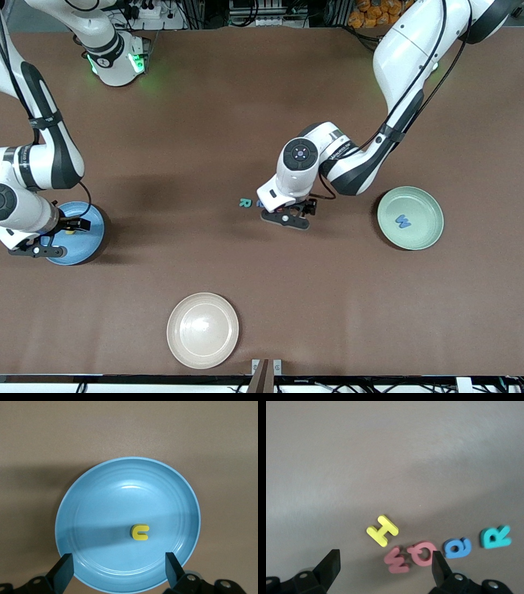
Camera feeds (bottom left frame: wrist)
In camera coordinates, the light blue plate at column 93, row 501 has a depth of 208 mm.
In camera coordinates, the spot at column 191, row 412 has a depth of 212 mm.
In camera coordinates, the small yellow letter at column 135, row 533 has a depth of 223 mm.
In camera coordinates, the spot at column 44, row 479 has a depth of 197 mm.
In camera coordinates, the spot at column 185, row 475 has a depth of 231 mm.
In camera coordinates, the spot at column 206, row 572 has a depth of 277 mm.
